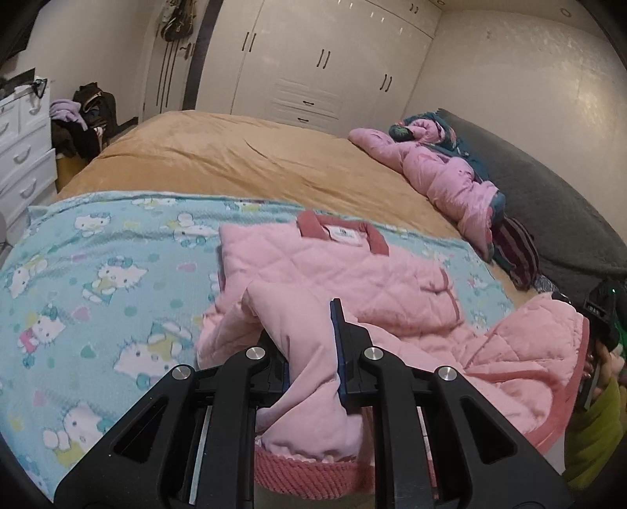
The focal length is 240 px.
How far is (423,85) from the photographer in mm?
2203

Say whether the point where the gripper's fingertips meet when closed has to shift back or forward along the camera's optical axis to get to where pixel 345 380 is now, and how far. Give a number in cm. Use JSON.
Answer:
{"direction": "back", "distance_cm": 6.0}

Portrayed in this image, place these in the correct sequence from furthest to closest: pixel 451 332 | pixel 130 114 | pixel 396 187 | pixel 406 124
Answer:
1. pixel 130 114
2. pixel 406 124
3. pixel 396 187
4. pixel 451 332

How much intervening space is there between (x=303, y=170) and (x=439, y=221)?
64.1 centimetres

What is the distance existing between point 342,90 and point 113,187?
256.1 centimetres

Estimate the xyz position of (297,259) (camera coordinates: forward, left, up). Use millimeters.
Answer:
(399, 27, -16)

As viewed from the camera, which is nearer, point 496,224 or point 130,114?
point 496,224

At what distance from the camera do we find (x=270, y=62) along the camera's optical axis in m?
1.874

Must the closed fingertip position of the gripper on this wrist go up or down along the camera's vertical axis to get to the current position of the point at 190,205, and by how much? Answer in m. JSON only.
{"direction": "up", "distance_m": 0.139}

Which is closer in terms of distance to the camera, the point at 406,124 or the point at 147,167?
the point at 147,167

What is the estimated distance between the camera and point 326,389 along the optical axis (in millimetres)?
70

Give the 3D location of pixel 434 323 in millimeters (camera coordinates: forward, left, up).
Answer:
(395, -225, -138)

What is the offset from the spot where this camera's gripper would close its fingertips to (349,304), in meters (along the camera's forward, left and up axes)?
(0.217, -0.054, -0.045)

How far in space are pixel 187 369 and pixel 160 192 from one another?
0.583 meters

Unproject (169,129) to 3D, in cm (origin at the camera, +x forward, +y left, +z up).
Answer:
(90.5, 69.0, 58.1)

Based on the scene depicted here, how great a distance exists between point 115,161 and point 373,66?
106.51 inches

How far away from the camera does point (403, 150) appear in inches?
53.91

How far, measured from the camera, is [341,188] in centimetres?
87.9

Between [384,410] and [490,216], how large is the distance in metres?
1.023

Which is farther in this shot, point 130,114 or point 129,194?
point 130,114

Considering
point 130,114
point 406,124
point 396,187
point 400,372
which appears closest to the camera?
point 400,372

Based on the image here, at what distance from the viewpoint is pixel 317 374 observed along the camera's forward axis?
72 mm

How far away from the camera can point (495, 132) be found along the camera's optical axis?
1.449 meters

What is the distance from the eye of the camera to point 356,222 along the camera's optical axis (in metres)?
0.648

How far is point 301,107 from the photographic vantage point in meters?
2.314

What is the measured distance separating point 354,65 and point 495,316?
2698mm

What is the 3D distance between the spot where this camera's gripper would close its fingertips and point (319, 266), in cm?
26.9
